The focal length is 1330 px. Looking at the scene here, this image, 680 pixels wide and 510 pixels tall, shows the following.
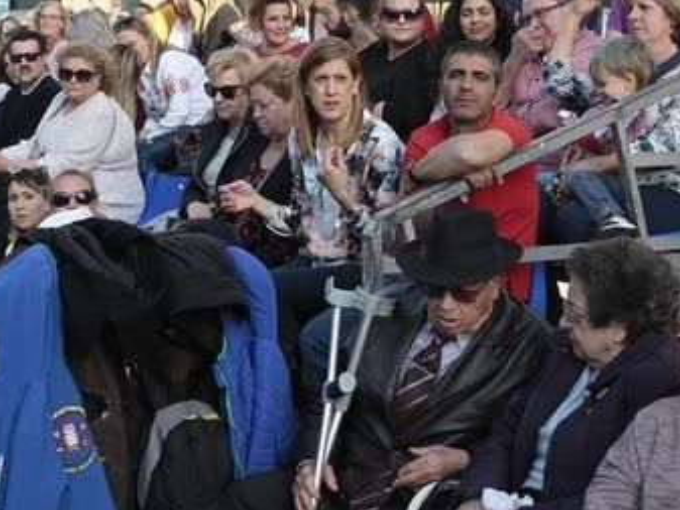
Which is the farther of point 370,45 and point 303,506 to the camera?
point 370,45

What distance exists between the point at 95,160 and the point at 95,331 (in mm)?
3137

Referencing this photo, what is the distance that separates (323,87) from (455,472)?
1.93m

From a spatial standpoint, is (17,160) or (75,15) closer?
(17,160)

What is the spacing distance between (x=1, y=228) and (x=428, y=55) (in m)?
2.64

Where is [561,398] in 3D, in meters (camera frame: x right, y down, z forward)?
(0.64, 0.41, 3.88)

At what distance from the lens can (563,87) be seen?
5514mm

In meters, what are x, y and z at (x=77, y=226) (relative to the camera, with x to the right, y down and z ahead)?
(-0.88, -0.09, 4.43)

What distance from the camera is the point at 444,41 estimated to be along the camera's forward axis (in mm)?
6576

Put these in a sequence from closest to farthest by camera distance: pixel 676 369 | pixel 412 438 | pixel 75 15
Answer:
pixel 676 369, pixel 412 438, pixel 75 15

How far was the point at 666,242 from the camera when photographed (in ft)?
16.5

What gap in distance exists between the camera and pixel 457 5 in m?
6.52

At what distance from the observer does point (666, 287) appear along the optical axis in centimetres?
372

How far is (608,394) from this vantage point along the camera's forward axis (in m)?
3.62

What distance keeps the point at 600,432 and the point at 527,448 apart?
13.3 inches

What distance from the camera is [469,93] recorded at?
4916mm

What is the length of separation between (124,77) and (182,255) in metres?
4.14

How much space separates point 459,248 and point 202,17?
5886 millimetres

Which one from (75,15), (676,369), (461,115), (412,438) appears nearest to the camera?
(676,369)

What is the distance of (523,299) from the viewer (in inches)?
193

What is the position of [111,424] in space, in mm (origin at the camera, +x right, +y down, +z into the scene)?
(-761, 564, 4466)

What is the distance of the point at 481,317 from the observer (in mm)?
4199
